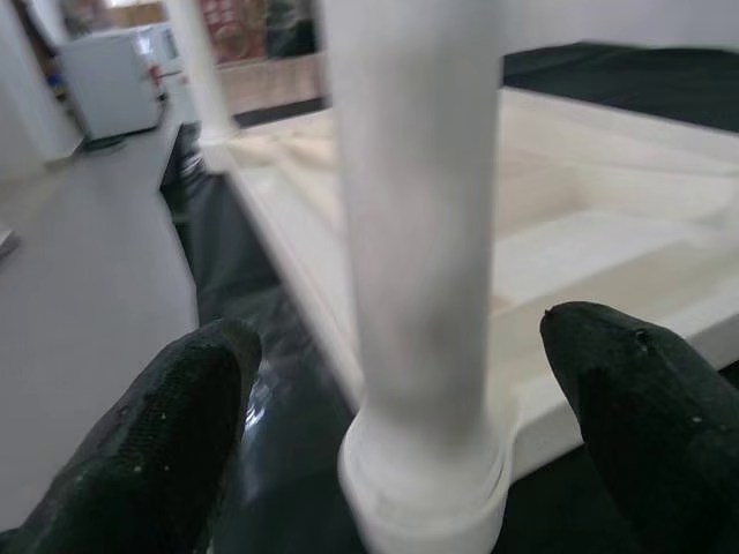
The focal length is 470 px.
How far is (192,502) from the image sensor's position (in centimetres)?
6.6

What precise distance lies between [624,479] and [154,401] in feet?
0.235

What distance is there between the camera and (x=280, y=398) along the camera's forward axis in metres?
0.239

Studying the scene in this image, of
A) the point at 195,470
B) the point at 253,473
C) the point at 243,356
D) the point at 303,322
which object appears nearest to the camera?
the point at 195,470

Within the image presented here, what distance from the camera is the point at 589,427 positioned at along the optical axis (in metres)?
0.083

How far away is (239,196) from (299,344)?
258 mm

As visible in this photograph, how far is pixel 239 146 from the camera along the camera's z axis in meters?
0.545

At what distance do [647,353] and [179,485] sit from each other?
2.74 inches

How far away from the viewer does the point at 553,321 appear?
3.82 inches

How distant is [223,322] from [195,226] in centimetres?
37.9

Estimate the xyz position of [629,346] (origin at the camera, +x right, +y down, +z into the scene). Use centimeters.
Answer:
(3.9, 1.1, 7.4)

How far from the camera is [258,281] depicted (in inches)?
13.49

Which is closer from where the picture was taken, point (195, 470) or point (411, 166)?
point (195, 470)

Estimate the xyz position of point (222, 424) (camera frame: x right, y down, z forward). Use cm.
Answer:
(-2.5, 2.4, 7.8)

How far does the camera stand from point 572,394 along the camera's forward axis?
89 mm

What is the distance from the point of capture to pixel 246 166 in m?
0.527

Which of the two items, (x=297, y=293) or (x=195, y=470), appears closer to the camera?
(x=195, y=470)

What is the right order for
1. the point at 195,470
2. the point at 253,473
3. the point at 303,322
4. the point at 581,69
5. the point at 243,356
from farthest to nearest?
the point at 581,69 > the point at 303,322 > the point at 253,473 > the point at 243,356 > the point at 195,470

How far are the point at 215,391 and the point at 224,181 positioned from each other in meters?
0.486

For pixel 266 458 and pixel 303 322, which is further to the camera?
pixel 303 322

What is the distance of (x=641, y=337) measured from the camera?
0.243 ft

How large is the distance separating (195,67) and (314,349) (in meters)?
0.397

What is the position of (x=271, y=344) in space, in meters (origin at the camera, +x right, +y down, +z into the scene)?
(-0.061, 0.040, 0.277)
